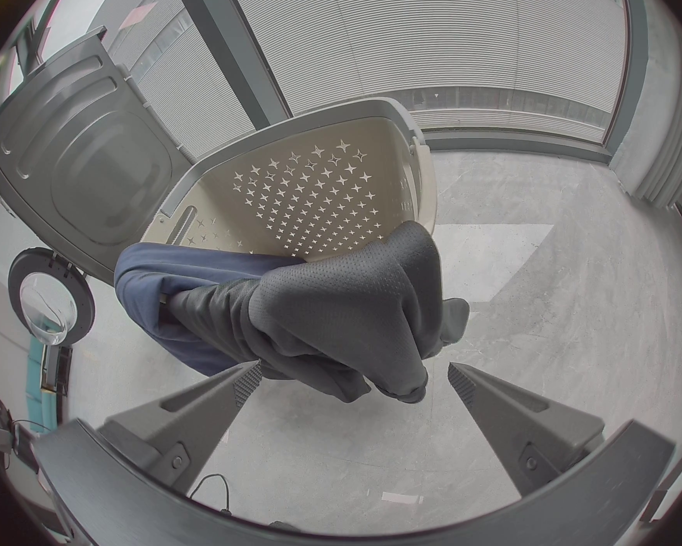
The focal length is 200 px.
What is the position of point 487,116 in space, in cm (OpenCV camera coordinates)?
(54.6, -58.5, 51.3)

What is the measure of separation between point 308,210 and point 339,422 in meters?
0.431

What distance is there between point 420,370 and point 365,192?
0.939ft

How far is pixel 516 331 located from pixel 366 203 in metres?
0.400

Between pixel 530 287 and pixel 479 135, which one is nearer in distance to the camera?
pixel 530 287

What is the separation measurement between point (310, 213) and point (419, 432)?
1.557 ft

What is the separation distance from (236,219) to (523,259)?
0.663 metres

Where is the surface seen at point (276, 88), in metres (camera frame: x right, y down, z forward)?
(-0.246, -0.674, 0.552)

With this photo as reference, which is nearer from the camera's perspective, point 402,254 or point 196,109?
point 402,254

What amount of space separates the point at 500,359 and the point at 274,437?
502 millimetres

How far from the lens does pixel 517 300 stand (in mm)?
343

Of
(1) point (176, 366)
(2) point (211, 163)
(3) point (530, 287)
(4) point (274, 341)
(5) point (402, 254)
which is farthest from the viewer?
(1) point (176, 366)

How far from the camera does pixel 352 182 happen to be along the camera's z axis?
31.5 centimetres

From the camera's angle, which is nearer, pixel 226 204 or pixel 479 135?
pixel 226 204

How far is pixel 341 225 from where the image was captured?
42.2cm

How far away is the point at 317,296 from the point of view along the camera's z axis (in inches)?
3.75

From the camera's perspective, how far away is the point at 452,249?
449mm

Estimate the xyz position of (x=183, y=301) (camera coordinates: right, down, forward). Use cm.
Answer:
(-15.2, 2.9, 16.6)

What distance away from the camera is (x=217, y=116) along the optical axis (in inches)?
25.23

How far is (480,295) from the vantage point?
37.9 cm

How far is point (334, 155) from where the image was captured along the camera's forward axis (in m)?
0.277

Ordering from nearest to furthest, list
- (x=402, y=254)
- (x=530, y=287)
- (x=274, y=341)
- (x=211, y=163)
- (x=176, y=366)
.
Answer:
(x=402, y=254), (x=274, y=341), (x=211, y=163), (x=530, y=287), (x=176, y=366)

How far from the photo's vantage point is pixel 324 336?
0.369 feet
